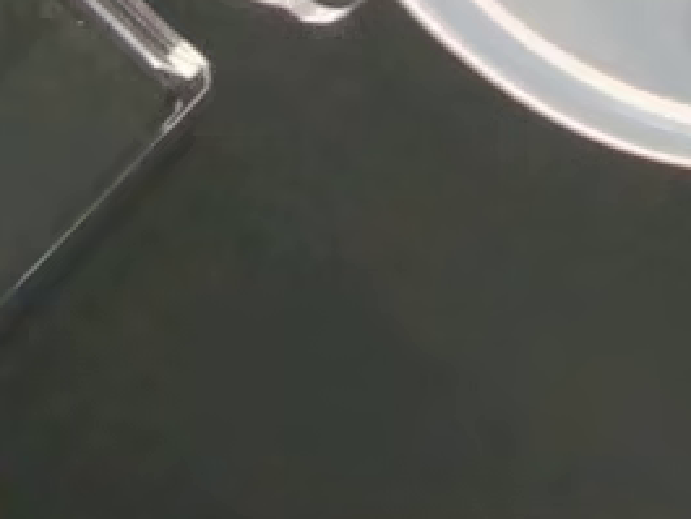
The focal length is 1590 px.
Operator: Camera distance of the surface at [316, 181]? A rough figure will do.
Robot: 38 cm
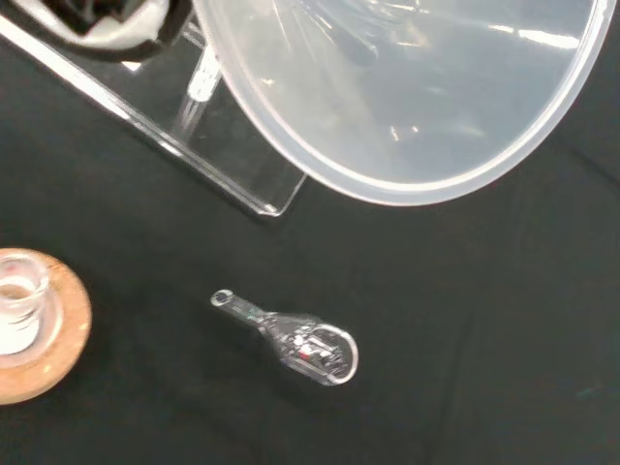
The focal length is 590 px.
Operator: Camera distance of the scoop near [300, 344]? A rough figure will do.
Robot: 40 cm
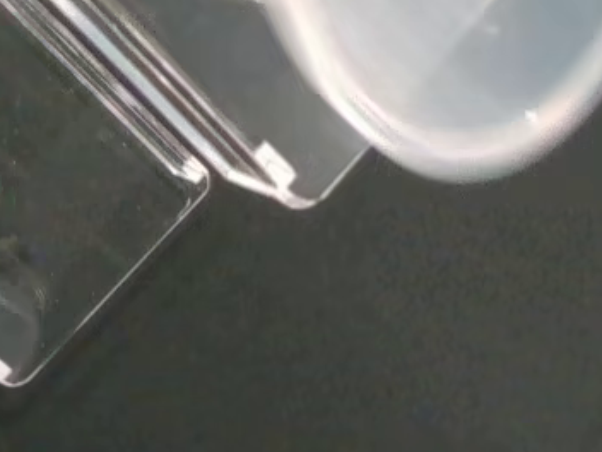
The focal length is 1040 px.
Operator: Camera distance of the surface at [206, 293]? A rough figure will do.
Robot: 35 cm
